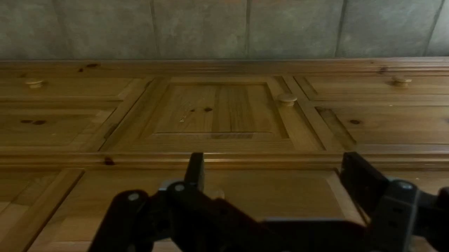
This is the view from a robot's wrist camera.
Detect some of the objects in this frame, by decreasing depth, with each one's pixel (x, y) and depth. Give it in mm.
- wooden cabinet: [400, 87], 678 mm
- wooden cabinet: [46, 89], 670 mm
- wooden cabinet: [227, 114], 553 mm
- wooden cabinet: [364, 128], 490 mm
- wooden cabinet: [262, 194], 340 mm
- wooden cabinet: [28, 198], 333 mm

